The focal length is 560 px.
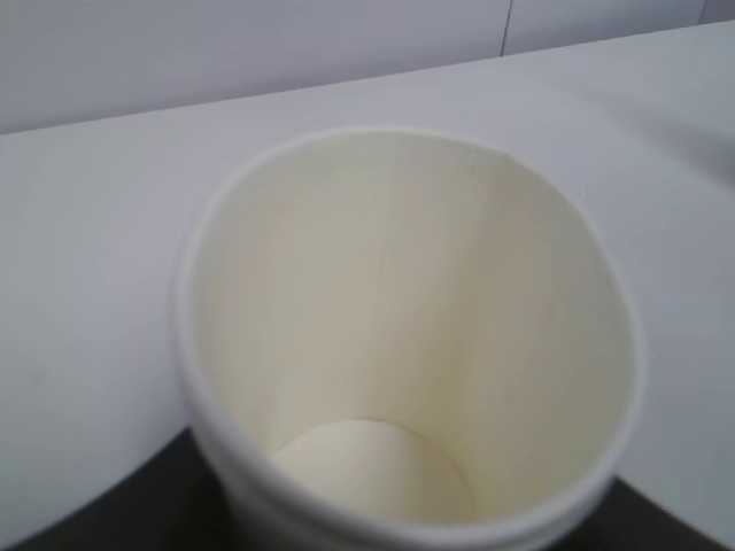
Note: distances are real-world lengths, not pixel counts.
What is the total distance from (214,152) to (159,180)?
0.037m

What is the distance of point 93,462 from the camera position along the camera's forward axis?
0.145m

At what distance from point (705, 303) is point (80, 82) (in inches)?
12.48

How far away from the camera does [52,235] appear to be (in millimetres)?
221

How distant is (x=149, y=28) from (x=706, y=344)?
0.305 metres

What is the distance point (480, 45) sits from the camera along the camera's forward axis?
45.3 centimetres

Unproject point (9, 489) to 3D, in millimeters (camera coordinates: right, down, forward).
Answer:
(-86, 56, 136)

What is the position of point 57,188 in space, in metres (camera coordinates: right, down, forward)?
(-0.136, -0.030, 0.250)

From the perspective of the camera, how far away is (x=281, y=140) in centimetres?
30.6

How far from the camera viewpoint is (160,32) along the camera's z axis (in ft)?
1.038

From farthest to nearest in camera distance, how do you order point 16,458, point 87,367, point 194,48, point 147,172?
1. point 194,48
2. point 147,172
3. point 87,367
4. point 16,458

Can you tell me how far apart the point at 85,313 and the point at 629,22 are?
0.552 meters

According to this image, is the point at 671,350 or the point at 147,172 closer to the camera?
the point at 671,350

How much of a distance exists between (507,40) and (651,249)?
284mm

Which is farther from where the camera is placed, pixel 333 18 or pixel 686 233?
pixel 333 18

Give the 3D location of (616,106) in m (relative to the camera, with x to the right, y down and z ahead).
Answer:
(0.166, -0.101, 0.382)

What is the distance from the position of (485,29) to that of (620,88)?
113 millimetres

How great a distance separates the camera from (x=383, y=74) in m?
0.417

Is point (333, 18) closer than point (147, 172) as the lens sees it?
No

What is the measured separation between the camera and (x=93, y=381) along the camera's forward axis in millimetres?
165

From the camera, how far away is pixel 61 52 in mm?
295

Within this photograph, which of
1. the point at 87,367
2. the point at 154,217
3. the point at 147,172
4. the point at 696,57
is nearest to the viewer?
the point at 87,367

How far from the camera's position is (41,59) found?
29.2 centimetres
